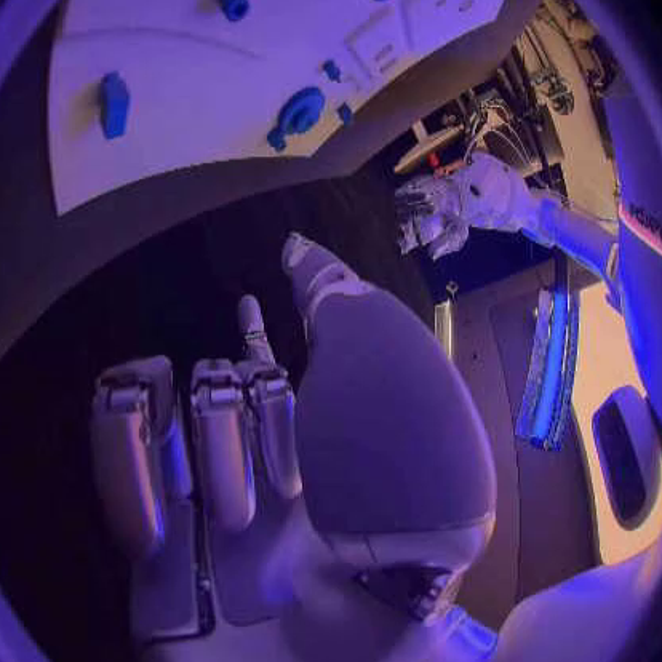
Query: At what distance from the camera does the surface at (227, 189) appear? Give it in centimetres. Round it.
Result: 28 centimetres.
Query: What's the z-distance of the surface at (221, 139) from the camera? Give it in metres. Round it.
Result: 0.17 metres.
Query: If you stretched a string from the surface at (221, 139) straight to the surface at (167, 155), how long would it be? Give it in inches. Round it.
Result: 2 inches.
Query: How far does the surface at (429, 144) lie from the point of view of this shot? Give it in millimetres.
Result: 1237 millimetres.
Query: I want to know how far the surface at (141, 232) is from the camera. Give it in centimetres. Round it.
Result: 19 centimetres.
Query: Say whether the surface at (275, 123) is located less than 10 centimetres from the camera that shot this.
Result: No.
